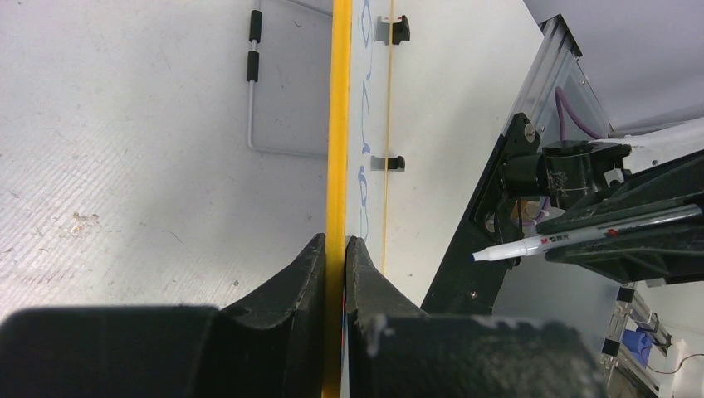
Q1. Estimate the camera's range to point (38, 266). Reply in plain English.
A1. I'd say 25.1 centimeters.

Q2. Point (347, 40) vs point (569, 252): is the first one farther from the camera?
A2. no

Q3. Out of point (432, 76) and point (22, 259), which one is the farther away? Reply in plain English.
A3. Point (432, 76), by depth.

